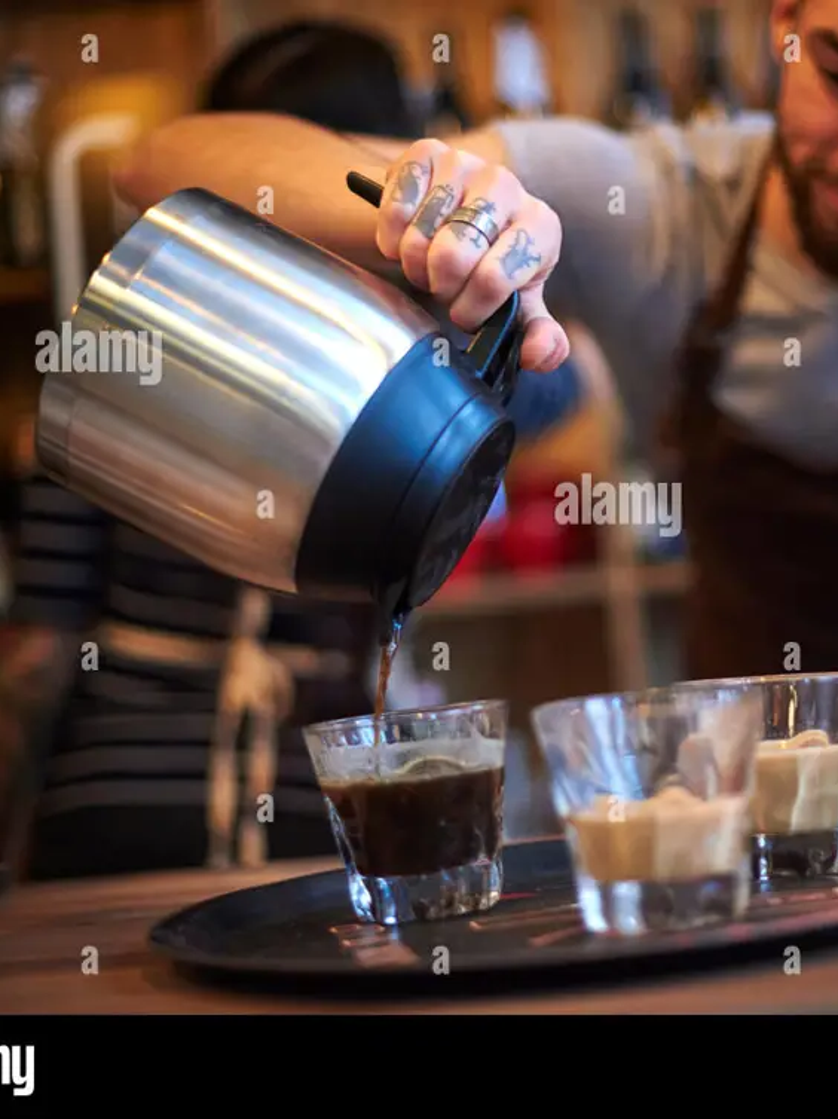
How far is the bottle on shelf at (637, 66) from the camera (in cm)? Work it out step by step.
Endpoints: (622, 7), (655, 121)
Real size ~ 19.6 cm
Size in the image = sqrt((655 - 622)**2 + (121 - 7)**2) = 119 px
Focal length ~ 1660 px
Depth = focal length * real size / size in the image = 1660 * 19.6 / 119 = 273.4 cm
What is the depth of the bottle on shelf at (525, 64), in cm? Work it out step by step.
Endpoints: (517, 11), (525, 116)
Real size ~ 17.4 cm
Size in the image = sqrt((525 - 517)**2 + (116 - 11)**2) = 105 px
Depth = focal length * real size / size in the image = 1660 * 17.4 / 105 = 275.1 cm
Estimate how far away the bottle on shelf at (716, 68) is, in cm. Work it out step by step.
Endpoints: (715, 8), (715, 116)
Real size ~ 18.0 cm
Size in the image = 116 - 8 = 108 px
Depth = focal length * real size / size in the image = 1660 * 18.0 / 108 = 276.7 cm
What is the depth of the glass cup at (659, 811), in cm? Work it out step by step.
Endpoints: (647, 689), (645, 932)
Real size ~ 10.7 cm
Size in the image = sqrt((647 - 645)**2 + (932 - 689)**2) = 243 px
Depth = focal length * real size / size in the image = 1660 * 10.7 / 243 = 73.1 cm
